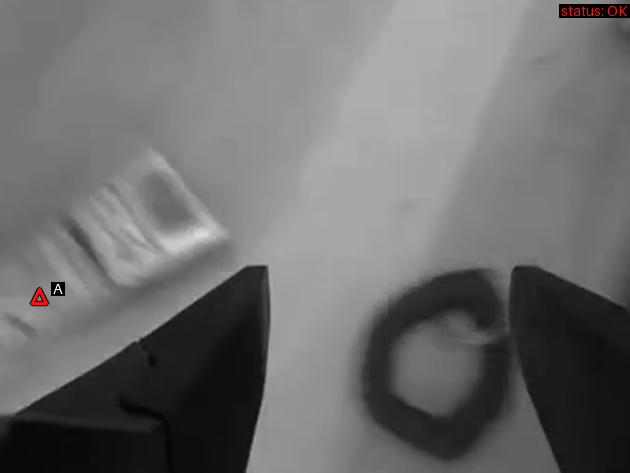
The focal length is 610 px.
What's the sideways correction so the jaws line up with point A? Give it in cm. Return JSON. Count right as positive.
{"right_cm": -9.6}
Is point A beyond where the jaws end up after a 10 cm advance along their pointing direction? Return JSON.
{"answer": false}
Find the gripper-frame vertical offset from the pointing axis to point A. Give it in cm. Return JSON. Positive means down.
{"down_cm": 3.6}
